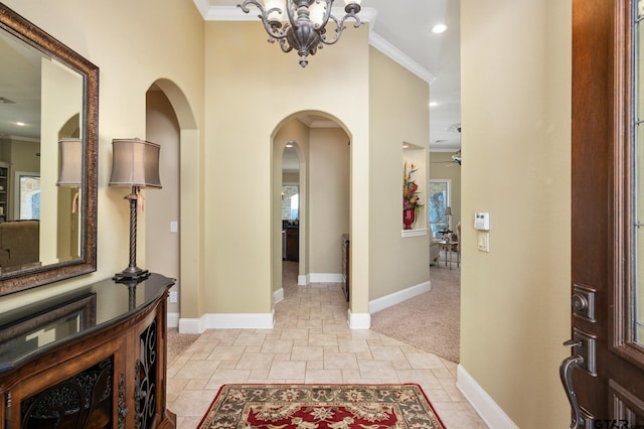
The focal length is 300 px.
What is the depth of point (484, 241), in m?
1.942
